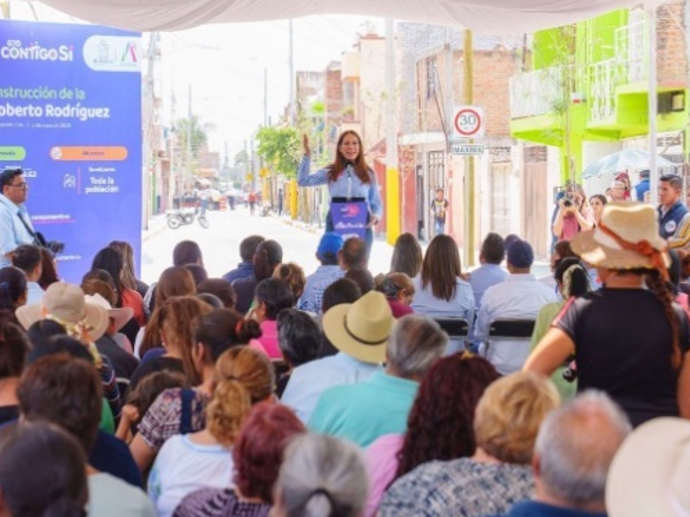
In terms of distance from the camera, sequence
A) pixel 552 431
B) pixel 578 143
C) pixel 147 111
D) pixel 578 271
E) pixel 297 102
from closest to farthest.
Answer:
pixel 552 431 → pixel 578 271 → pixel 578 143 → pixel 147 111 → pixel 297 102

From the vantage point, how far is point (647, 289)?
210 inches

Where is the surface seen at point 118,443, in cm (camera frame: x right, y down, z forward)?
(-75, 61, 452)

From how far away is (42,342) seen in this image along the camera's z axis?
16.7 feet

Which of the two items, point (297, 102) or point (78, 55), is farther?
point (297, 102)

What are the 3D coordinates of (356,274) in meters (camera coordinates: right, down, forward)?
(0.07, 0.10, 8.67)

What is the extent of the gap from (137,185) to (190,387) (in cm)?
702

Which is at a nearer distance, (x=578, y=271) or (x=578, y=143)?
(x=578, y=271)

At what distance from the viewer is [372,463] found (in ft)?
14.5

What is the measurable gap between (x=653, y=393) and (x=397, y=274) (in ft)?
12.3

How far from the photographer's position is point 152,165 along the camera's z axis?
62778mm

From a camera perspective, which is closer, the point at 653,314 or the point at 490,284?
the point at 653,314

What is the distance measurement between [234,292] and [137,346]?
1092 mm

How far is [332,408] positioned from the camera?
491 centimetres

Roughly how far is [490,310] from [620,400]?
3.25m

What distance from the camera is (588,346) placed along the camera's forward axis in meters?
5.15

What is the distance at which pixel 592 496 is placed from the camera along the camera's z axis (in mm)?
3237

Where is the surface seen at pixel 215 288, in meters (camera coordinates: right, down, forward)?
(-0.79, 0.18, 8.27)

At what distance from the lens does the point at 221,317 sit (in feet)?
19.0

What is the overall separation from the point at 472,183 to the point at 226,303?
492 inches

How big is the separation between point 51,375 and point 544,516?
1604mm

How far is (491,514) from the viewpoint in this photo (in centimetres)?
373

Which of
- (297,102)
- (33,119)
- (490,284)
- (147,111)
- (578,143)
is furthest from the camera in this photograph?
(297,102)
